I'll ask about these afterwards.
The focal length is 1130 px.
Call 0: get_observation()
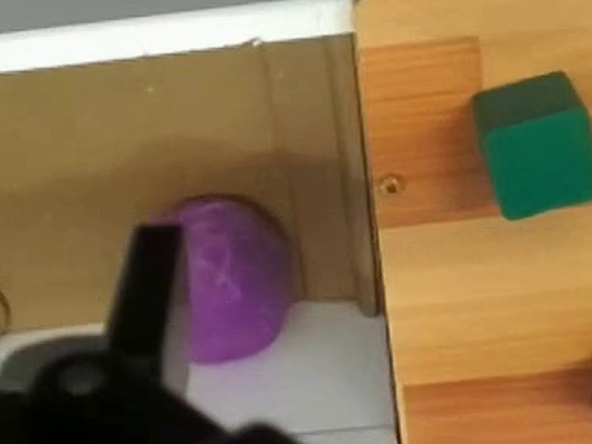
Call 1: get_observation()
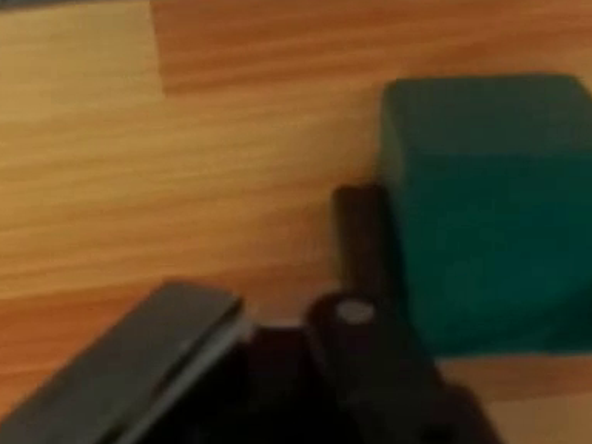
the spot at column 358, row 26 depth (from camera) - 16 cm
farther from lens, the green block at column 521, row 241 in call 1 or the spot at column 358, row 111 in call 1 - the spot at column 358, row 111 in call 1
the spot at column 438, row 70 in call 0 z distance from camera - 34 cm
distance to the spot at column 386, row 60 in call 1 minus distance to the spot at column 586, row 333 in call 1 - 2 cm
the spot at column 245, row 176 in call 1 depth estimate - 17 cm
